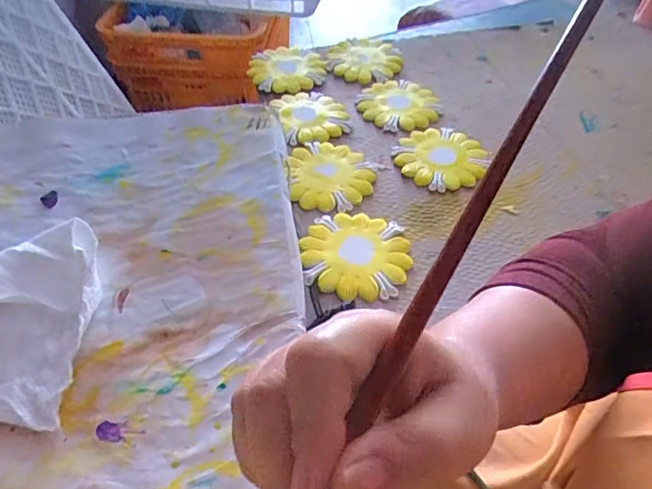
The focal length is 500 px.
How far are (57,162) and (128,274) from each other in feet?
0.538

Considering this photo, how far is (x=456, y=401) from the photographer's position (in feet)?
0.564

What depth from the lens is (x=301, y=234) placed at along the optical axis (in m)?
0.602

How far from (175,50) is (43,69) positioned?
329 mm

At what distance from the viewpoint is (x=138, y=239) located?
427 mm

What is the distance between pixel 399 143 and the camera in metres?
0.710

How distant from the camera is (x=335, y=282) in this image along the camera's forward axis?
1.786ft

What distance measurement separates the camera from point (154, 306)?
0.385m

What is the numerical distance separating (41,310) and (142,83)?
0.908m

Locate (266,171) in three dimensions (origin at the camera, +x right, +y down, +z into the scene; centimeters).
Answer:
(-5.5, -6.9, 47.1)

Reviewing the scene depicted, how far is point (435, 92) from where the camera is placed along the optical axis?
792 mm

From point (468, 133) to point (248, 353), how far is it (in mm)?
507

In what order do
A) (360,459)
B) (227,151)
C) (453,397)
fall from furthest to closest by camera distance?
(227,151) > (453,397) > (360,459)

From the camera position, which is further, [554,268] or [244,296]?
[244,296]

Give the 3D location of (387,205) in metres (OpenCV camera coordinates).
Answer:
(0.077, -0.049, 0.635)

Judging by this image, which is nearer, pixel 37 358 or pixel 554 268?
pixel 554 268

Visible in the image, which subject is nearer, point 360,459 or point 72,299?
point 360,459

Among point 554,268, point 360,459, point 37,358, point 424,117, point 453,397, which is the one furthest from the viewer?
point 424,117

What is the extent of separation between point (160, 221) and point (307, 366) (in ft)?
1.071

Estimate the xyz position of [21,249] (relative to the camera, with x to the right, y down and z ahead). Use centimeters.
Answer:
(-22.6, 0.4, 37.4)

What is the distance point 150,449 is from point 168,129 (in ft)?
1.041

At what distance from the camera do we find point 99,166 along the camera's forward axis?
0.482 metres

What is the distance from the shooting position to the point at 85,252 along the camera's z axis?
1.280 ft
